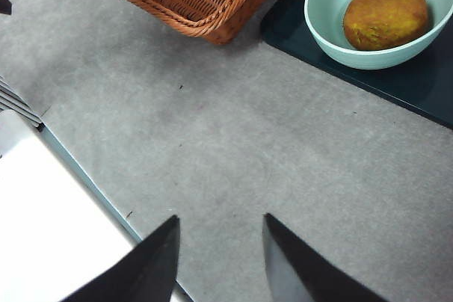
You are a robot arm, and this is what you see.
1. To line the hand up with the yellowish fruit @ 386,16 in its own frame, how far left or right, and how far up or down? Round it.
14cm right, 7cm up
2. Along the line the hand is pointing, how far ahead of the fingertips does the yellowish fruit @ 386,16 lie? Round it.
20cm
